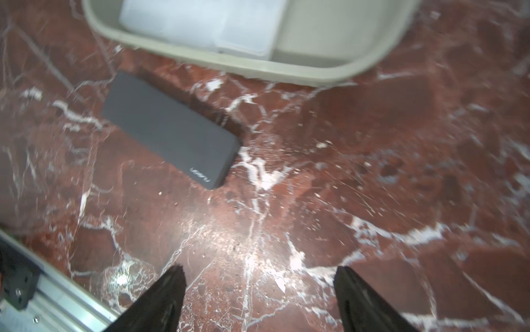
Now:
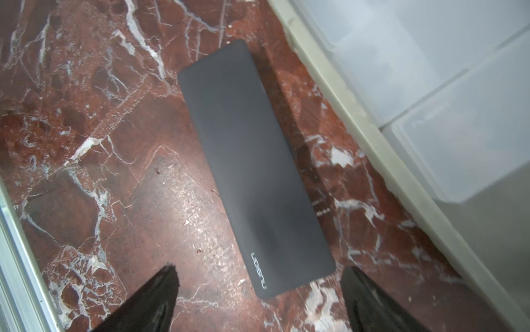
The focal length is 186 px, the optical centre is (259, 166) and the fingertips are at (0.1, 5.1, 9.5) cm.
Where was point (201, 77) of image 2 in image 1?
[112, 104]
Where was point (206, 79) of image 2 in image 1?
[115, 103]
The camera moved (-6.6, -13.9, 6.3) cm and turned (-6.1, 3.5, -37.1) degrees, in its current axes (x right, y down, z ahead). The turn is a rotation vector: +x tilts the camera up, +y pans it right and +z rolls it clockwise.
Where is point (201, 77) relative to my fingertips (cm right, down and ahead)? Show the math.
In image 1: (112, 104)
Lens distortion: small
With the camera's turn undone = (112, 104) rotated by (6.1, -3.5, 37.1) degrees = (165, -12)
Shift in y = -12 - 77 = -89 px
Pixels from centre = -12 - 166 = -178 px
Depth = (focal length * move down - pixels from centre * move ahead) / shift = (186 * (-13.9) - (-178) * 6.3) / (-89) = (-2585.4 - (-1121.4)) / (-89) = -1464 / (-89) = 16.4 cm
Right of the camera ~ -5.2 cm
Down from the camera ~ -7.4 cm
From the fingertips = (right, down, depth) - fingertips = (-5.2, -7.4, 16.4) - (0.1, 5.1, 9.5) = (-5.3, -12.5, 6.9) cm
Between the fingers? no
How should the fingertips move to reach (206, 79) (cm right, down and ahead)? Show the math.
In image 1: (115, 103)
Lens distortion: small
With the camera's turn undone = (115, 103) rotated by (6.1, -3.5, 37.1) degrees = (169, -10)
Shift in y = -10 - 79 = -89 px
Pixels from centre = -10 - 166 = -176 px
Depth = (focal length * move down - pixels from centre * move ahead) / shift = (186 * (-13.9) - (-176) * 6.3) / (-89) = (-2585.4 - (-1108.8)) / (-89) = -1476.6 / (-89) = 16.6 cm
Right of the camera ~ -4.8 cm
Down from the camera ~ -7.2 cm
From the fingertips = (right, down, depth) - fingertips = (-4.8, -7.2, 16.6) - (0.1, 5.1, 9.5) = (-4.9, -12.3, 7.1) cm
Between the fingers? no
